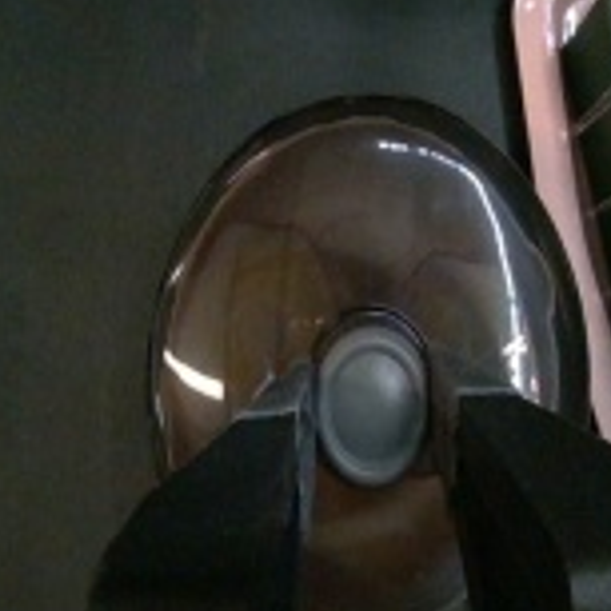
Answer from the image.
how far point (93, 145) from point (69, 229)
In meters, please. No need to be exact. 0.03
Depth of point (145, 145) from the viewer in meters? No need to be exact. 0.25
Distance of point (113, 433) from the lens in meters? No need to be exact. 0.25
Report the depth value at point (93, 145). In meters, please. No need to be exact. 0.25
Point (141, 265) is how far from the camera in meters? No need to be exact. 0.25
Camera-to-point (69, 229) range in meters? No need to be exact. 0.25
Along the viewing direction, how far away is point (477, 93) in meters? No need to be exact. 0.25
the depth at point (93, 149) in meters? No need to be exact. 0.25
